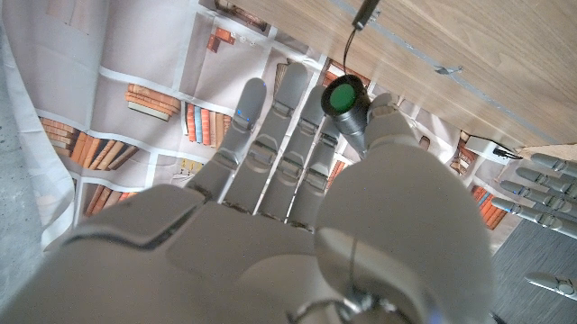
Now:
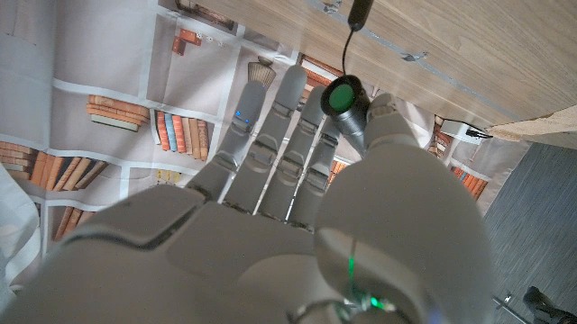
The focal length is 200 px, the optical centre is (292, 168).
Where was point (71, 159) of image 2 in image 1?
[107, 141]
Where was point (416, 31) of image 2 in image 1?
[455, 45]
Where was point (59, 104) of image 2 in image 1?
[102, 90]
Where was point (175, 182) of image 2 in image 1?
[197, 172]
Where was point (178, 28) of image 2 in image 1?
[215, 27]
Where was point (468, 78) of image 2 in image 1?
[503, 96]
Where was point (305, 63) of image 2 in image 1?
[332, 68]
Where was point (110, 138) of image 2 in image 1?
[143, 125]
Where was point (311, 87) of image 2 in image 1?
hidden
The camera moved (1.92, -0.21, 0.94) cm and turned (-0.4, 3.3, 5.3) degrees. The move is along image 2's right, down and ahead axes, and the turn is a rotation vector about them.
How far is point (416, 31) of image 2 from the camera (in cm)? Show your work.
Match in image 1: (455, 45)
Lens distortion: small, but non-square pixels can throw off triangulation
Estimated depth ≈ 26.6 cm
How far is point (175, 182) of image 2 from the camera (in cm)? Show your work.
Match in image 1: (197, 172)
Lens distortion: small
Corrected for the turn = (197, 172) rotated by (0.4, -3.3, -5.3) degrees = (183, 180)
Shift in x = 183 − 175 = 8 px, too small to triangulate
Estimated depth ≈ 59.0 cm
